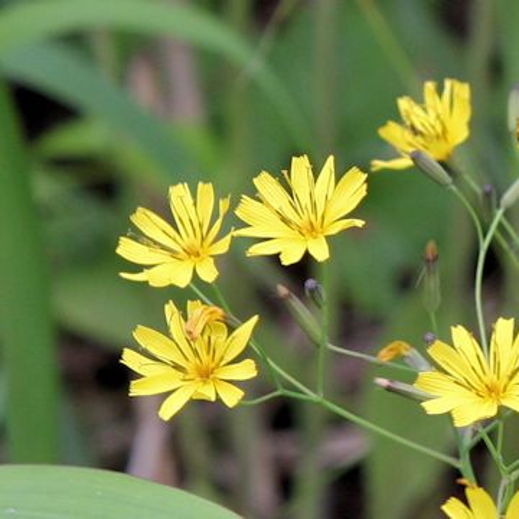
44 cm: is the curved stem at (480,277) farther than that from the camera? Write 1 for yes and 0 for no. 0
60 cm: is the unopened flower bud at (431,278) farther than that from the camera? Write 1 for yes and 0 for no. 0
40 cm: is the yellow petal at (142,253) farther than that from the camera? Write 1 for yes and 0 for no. 0
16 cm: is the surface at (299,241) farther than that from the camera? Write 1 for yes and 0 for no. 1
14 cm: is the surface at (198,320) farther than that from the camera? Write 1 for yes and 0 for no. 1
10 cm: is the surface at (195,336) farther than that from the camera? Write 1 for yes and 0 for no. 1
